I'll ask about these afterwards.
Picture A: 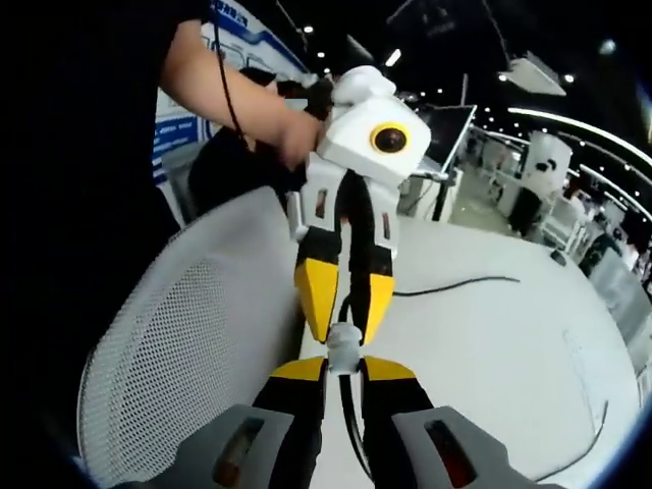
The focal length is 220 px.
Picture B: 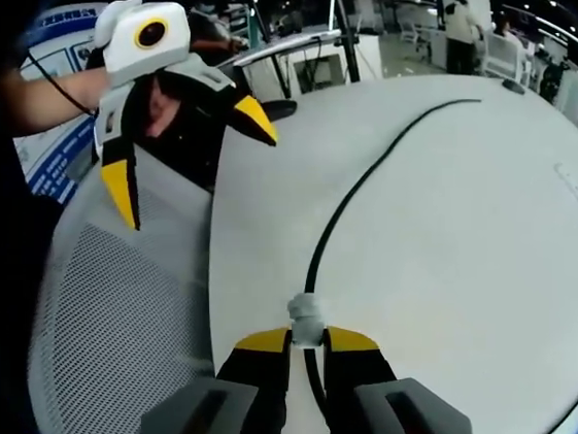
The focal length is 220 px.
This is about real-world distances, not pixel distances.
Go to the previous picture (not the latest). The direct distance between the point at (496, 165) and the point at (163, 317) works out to five hundred forty-four centimetres.
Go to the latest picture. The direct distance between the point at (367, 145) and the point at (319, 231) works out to sixteen centimetres.
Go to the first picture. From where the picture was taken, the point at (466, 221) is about two hundred fifty-five centimetres away.
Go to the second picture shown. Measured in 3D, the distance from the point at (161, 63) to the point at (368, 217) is twenty-five centimetres.
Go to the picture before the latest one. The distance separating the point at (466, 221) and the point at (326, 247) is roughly three hundred four centimetres.
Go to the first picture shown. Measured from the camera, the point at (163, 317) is fourteen centimetres away.
